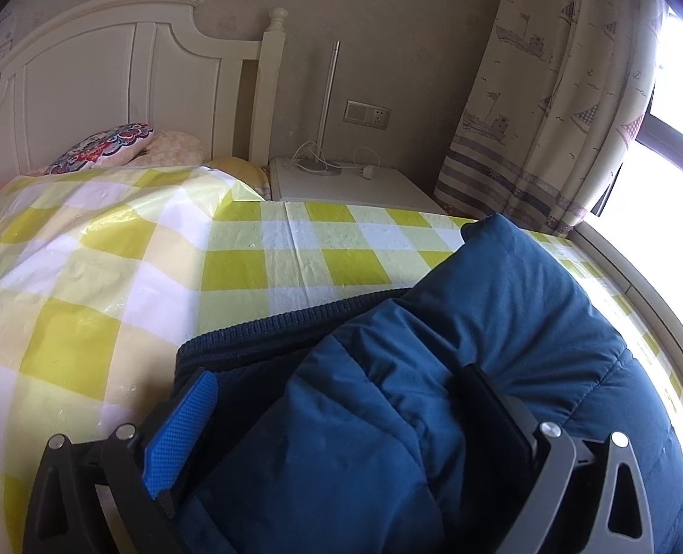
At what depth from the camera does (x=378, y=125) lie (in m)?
0.986

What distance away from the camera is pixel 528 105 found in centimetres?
66.2

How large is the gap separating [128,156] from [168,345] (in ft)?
2.216

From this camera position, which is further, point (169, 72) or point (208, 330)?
point (169, 72)

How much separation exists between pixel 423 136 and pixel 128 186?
3.609 ft

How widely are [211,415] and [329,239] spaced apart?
0.239 m

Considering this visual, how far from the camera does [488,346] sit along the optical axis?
0.367 feet

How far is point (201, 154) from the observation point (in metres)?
0.779

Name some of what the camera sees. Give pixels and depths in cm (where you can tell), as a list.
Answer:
- curtain (550, 106): 56.1 cm
- dark blue padded jacket (502, 318): 11.8 cm
- white bedside table (352, 181): 88.6 cm
- white headboard (115, 73)

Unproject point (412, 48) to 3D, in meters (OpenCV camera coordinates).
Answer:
(0.264, -0.848, 0.801)

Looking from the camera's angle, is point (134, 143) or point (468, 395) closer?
point (468, 395)

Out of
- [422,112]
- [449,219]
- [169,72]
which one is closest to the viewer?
[449,219]

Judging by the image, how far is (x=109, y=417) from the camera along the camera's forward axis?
0.317 feet

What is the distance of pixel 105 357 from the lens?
11.6 cm

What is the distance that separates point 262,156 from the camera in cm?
91.6

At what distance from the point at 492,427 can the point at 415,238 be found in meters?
0.297

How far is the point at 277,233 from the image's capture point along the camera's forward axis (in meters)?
0.299

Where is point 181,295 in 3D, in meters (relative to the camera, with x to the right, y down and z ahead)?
(-0.121, 0.013, 0.196)
